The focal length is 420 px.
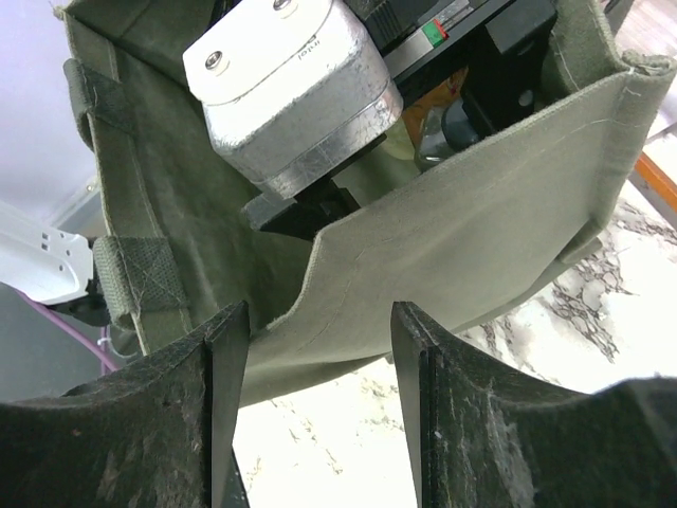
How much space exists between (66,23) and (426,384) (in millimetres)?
278

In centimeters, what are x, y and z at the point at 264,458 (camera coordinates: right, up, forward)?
(-8.1, -21.7, 44.2)

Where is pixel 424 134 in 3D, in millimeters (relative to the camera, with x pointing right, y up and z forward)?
(53, 76, 260)

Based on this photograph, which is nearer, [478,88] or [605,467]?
[605,467]

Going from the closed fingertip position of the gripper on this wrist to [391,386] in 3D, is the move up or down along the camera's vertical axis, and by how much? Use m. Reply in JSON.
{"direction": "down", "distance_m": 0.108}

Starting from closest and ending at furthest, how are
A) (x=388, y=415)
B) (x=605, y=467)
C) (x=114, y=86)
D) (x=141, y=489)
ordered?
1. (x=605, y=467)
2. (x=141, y=489)
3. (x=114, y=86)
4. (x=388, y=415)

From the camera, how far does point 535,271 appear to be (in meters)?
0.288

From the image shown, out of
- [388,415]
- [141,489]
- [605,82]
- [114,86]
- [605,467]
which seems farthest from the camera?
[388,415]

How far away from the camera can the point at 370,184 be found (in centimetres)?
45.4

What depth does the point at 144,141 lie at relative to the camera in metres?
0.240

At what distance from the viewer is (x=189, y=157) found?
0.885 ft

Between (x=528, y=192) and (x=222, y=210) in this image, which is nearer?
(x=528, y=192)

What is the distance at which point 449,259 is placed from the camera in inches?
7.81

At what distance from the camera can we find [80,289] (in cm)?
41.8

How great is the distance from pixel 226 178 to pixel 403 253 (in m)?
0.176

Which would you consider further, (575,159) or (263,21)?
(575,159)

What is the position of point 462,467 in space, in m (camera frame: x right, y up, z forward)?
(0.021, -0.036, 0.070)

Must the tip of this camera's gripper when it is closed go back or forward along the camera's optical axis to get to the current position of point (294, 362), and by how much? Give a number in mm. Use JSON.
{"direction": "forward", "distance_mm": 41}

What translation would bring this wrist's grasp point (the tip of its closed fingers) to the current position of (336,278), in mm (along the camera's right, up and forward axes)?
(6, 10, 1)

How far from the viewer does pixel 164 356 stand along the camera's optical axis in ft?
0.309

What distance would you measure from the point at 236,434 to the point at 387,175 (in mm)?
333

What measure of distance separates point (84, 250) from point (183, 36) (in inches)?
10.37

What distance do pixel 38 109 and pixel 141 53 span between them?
426 millimetres

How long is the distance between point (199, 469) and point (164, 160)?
0.200m

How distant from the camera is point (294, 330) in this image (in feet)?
0.534

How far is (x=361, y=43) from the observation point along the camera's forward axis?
0.276 feet

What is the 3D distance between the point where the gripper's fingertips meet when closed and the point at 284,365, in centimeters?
6.2
